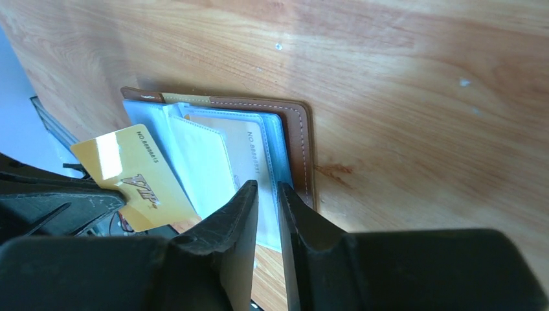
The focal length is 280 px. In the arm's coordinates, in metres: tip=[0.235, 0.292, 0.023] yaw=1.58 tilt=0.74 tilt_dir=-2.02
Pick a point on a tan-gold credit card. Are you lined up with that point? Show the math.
Tan-gold credit card: pixel (120, 158)
Going straight down, the gripper lands at: (263, 185)
Offset right in the image ≈ -0.101 m
Offset up in the image ≈ -0.007 m (measured in the arm's xy plane; from this camera angle, the point appears above the landing spot)
Image right, in the arm's axes = (cos(yaw), sin(yaw)) = (cos(1.58), sin(1.58)) = (-0.009, 1.000)
Image up, in the arm's axes = (-sin(yaw), cos(yaw)) = (-1.000, -0.009)
Move = offset right × image right + offset up × image up = -0.101 × (-0.009, 1.000) + (-0.007) × (-1.000, -0.009) = (0.008, -0.101) m
Goal = tip + move = (0.235, 0.292) + (0.008, -0.101) = (0.243, 0.191) m
Distance to move = √(0.008² + (-0.101)²) = 0.101 m
Lined up (within 0.02 m)? 0.101 ≥ 0.02, so no
